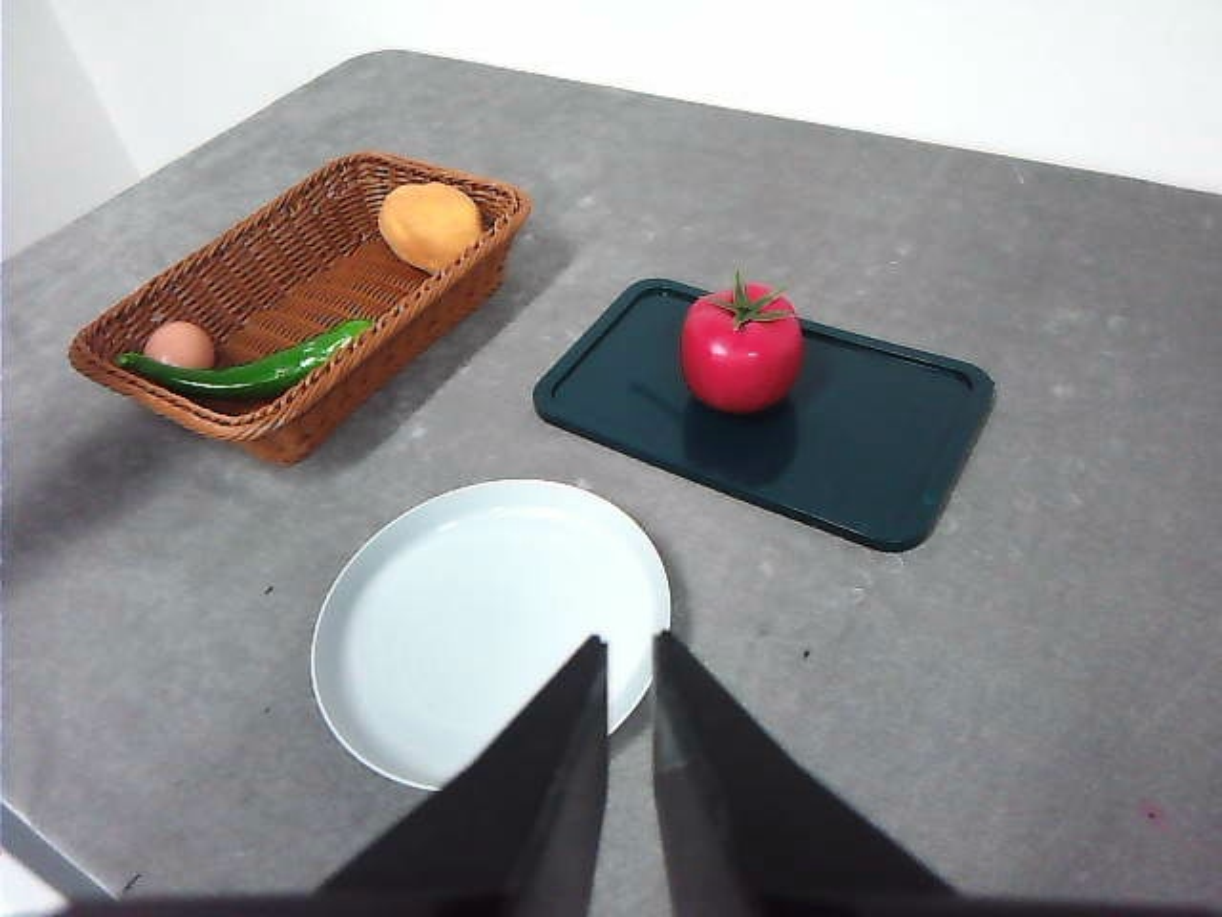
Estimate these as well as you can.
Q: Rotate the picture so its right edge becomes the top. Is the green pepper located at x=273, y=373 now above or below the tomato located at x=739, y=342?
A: Below.
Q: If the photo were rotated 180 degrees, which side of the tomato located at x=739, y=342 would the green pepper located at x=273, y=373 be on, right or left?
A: Right.
